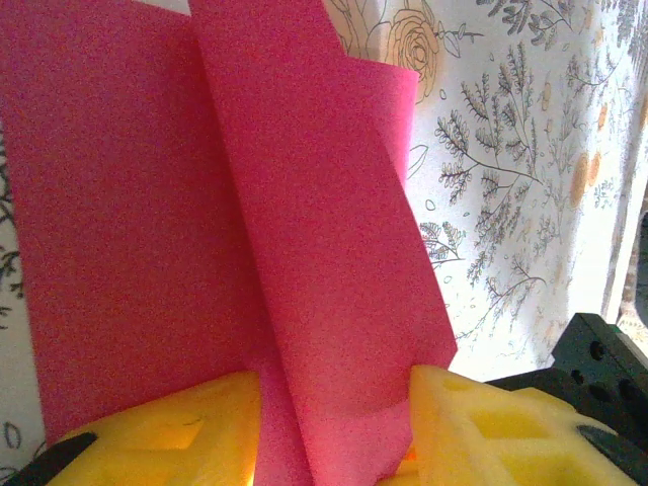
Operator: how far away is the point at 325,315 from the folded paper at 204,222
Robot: approx. 33 mm
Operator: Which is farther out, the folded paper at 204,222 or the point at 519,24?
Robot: the point at 519,24
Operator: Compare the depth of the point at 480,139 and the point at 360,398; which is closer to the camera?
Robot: the point at 360,398
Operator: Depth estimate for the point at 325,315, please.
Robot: approx. 88 mm
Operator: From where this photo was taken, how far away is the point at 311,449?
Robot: approx. 104 mm
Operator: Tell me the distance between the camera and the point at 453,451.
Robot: approx. 62 mm
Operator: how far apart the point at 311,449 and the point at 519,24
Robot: approx. 177 mm
